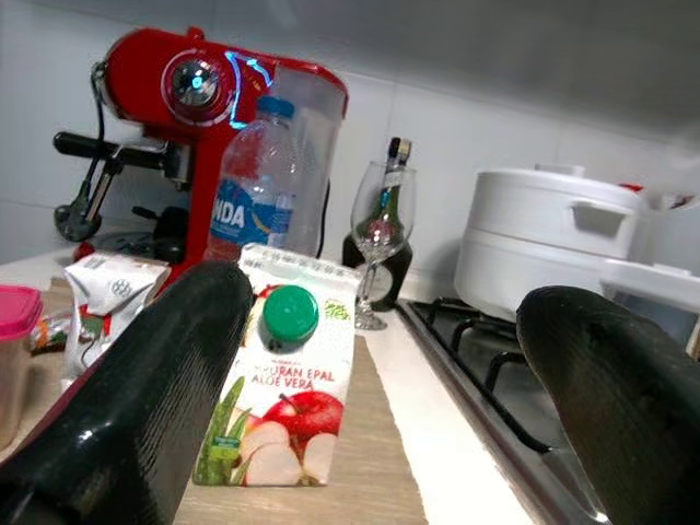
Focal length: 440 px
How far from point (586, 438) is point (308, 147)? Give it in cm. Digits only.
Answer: 44.7
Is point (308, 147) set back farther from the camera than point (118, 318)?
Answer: yes
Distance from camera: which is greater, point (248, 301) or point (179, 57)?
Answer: point (179, 57)
